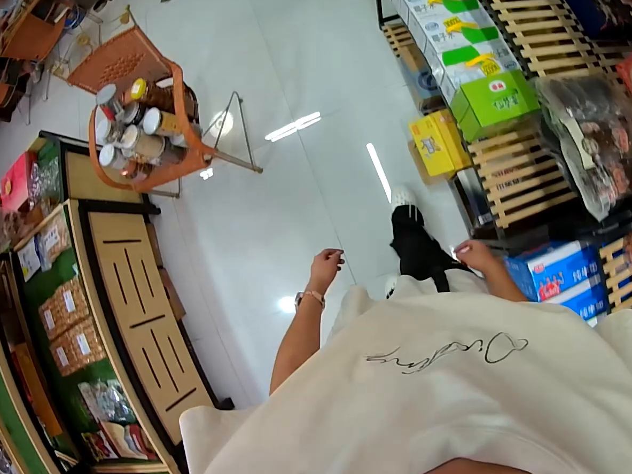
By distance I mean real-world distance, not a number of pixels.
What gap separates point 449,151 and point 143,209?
1.548 metres

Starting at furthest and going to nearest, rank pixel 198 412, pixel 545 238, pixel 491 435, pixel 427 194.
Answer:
1. pixel 427 194
2. pixel 545 238
3. pixel 198 412
4. pixel 491 435

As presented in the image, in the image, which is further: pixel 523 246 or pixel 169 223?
pixel 169 223

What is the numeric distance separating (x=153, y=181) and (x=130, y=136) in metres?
0.343

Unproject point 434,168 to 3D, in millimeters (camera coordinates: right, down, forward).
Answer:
(430, -257, 1127)

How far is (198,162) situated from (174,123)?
19.8cm

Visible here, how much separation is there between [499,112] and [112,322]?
5.088ft

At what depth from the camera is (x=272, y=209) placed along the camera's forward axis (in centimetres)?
156.8

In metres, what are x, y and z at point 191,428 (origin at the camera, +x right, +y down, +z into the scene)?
(-0.133, 0.189, 0.274)

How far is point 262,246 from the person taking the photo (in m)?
1.619

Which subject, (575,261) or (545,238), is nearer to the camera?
(575,261)

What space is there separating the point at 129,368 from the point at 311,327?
987 millimetres

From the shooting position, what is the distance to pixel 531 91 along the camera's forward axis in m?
0.732

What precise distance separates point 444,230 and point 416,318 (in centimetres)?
109.5

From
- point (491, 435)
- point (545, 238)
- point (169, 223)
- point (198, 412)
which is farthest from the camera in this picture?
point (169, 223)

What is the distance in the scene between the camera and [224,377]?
167.0 centimetres

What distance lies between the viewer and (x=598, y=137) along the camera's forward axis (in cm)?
49.1

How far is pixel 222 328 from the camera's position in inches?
65.95

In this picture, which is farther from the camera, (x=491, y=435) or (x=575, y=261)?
(x=575, y=261)

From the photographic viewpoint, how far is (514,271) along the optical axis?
2.646 ft

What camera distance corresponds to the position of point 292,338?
53.1cm

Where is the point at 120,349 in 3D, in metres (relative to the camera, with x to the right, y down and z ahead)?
(-0.800, 0.432, 1.092)

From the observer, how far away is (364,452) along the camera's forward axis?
0.181m
